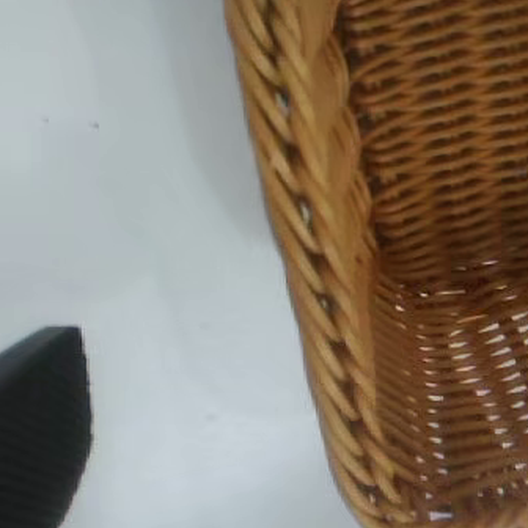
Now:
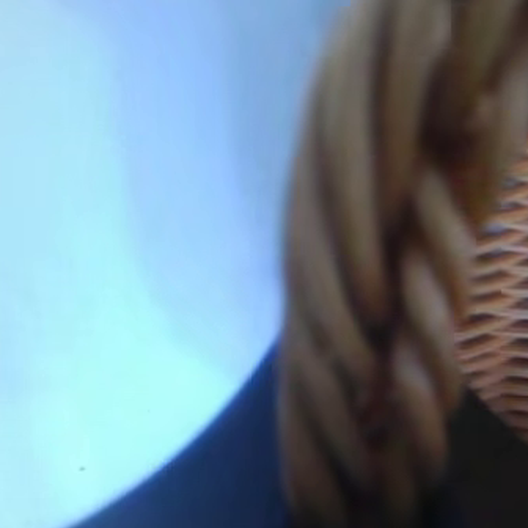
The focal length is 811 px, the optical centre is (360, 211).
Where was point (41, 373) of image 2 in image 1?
[167, 256]
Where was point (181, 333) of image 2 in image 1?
[255, 221]
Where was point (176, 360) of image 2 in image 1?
[253, 241]
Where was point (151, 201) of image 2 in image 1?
[232, 128]
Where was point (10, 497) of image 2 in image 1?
[148, 353]
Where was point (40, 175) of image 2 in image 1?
[165, 115]
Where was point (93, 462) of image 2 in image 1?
[202, 324]
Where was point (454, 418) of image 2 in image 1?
on the gripper
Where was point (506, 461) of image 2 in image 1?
on the gripper
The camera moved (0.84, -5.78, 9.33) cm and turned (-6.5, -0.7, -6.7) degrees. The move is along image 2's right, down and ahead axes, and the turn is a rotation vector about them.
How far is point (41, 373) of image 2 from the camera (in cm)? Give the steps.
Match in image 1: (167, 256)
Lens distortion: small
Without the rotation = (167, 256) rotated by (6.5, 0.7, 6.7) degrees = (179, 142)
Shift in y = 142 − 373 = -231 px
Pixels from centre = 142 − 211 = -69 px
Depth = (focal length × move down − pixels from centre × move ahead) / shift = (811 × (-5.78) − (-69) × 9.33) / (-231) = (-4687.58 − (-643.77)) / (-231) = -4043.81 / (-231) = 17.5 cm
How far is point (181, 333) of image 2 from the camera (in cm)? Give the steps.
Match in image 1: (255, 221)
Lens distortion: small
Without the rotation = (255, 221) rotated by (6.5, 0.7, 6.7) degrees = (269, 117)
Shift in y = 117 − 333 = -216 px
Pixels from centre = 117 − 211 = -94 px
Depth = (focal length × move down − pixels from centre × move ahead) / shift = (811 × (-5.78) − (-94) × 9.33) / (-216) = (-4687.58 − (-877.02)) / (-216) = -3810.56 / (-216) = 17.6 cm
